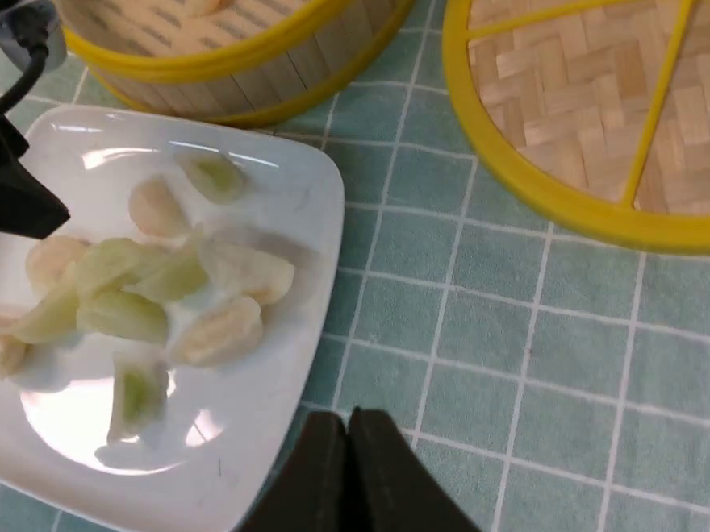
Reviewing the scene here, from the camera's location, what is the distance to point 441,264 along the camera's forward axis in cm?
40.9

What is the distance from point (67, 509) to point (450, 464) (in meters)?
0.21

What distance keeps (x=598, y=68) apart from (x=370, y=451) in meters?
0.35

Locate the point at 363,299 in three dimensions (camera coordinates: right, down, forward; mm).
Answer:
(5, 19, 416)

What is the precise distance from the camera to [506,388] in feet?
1.25

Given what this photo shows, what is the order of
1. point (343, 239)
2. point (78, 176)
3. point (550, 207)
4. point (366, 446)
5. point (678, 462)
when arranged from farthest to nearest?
1. point (78, 176)
2. point (343, 239)
3. point (550, 207)
4. point (678, 462)
5. point (366, 446)

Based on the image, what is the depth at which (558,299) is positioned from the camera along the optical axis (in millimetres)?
389

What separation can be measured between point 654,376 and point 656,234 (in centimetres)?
7.0

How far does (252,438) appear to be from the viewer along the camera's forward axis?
399 mm

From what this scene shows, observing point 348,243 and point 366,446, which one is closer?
point 366,446

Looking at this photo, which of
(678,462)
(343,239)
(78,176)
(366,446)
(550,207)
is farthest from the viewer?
(78,176)

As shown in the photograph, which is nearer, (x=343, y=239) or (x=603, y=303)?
(x=603, y=303)

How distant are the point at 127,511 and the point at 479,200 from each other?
0.26 meters

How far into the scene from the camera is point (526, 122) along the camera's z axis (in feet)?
1.32

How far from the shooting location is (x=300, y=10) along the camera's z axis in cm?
40.0

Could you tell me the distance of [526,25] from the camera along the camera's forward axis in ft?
1.36

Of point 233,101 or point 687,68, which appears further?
point 233,101

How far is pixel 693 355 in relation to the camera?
362 millimetres

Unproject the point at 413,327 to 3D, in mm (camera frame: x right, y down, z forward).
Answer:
(32, 34, 404)

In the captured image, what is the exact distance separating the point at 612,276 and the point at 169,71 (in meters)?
0.27

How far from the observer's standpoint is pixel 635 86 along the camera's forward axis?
385 mm

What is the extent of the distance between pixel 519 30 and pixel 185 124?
208 millimetres

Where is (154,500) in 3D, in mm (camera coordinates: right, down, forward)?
(-112, 132, 404)
